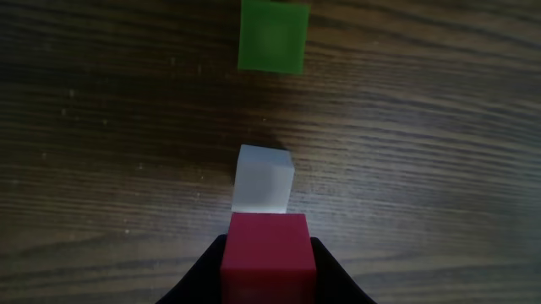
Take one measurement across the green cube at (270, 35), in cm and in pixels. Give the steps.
Real span ~ 2.5 cm
Edge pixels: (240, 33), (305, 39)
Span in the image = sqrt((305 - 240)**2 + (39 - 33)**2) = 65 px
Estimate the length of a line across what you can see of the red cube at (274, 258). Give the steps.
Real span ~ 2.5 cm
Edge pixels: (223, 258), (314, 258)
Span in the image = 314 - 223 = 91 px
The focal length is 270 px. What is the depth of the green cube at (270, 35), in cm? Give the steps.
Depth = focal length * real span / span in the image = 270 * 2.5 / 65 = 10.4 cm
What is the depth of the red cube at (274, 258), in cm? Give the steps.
Depth = focal length * real span / span in the image = 270 * 2.5 / 91 = 7.4 cm
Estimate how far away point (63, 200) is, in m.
0.151
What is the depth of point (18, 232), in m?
0.156
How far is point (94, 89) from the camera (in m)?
0.135
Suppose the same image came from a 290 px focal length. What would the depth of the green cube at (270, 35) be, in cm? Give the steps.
Depth = focal length * real span / span in the image = 290 * 2.5 / 65 = 11.2 cm
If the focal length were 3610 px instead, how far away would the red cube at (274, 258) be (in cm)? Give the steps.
Depth = focal length * real span / span in the image = 3610 * 2.5 / 91 = 99.2 cm
